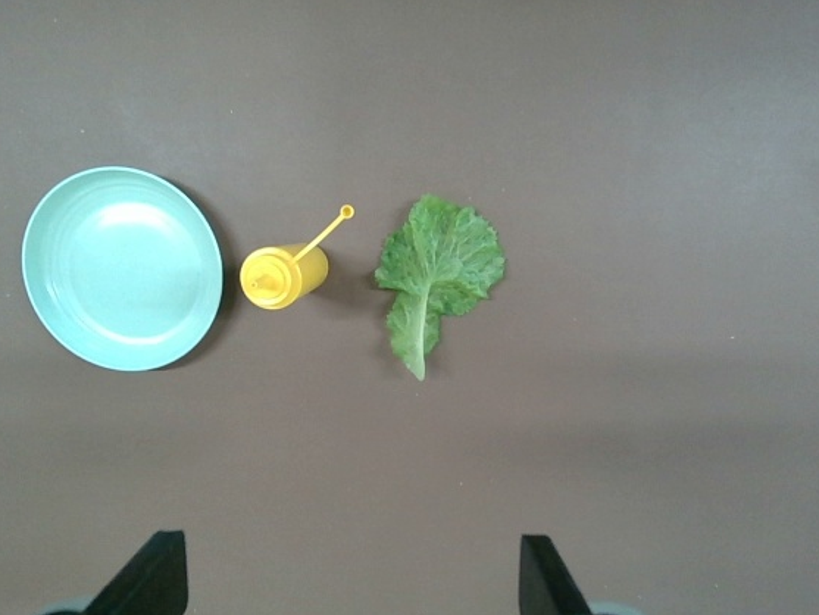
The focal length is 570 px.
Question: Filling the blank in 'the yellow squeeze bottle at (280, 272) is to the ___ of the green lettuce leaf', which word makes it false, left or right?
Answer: right

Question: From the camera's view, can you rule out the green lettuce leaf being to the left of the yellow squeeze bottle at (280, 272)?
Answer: yes

